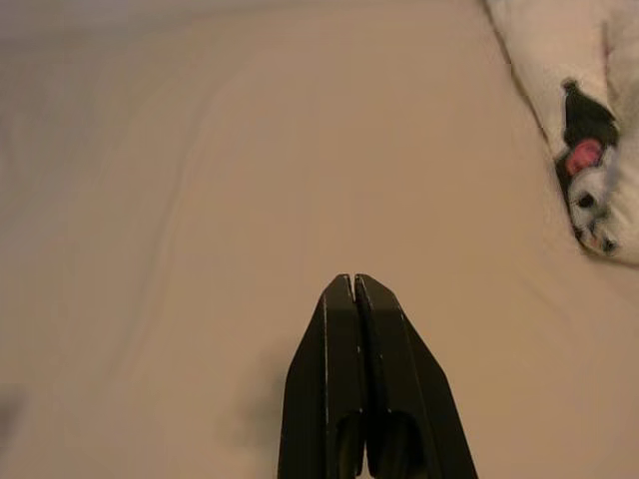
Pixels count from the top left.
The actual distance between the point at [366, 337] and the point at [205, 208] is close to 40.7 centimeters.
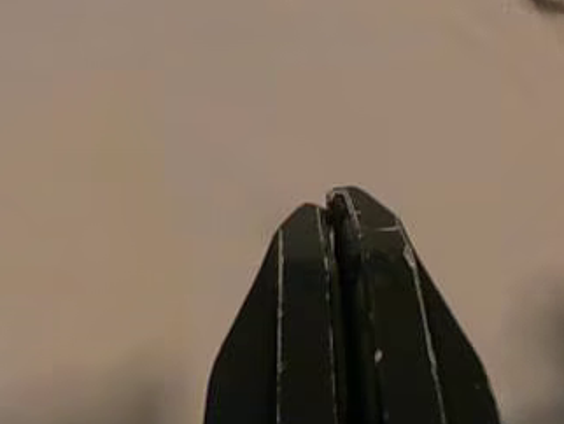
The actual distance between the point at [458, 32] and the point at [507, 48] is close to 3.6 centimeters.
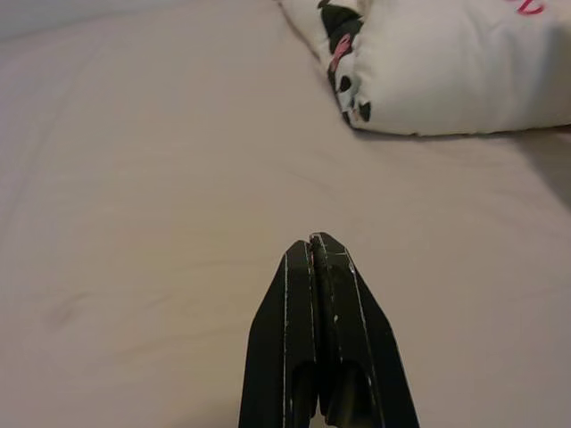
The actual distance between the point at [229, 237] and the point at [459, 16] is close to 26.5 centimeters.
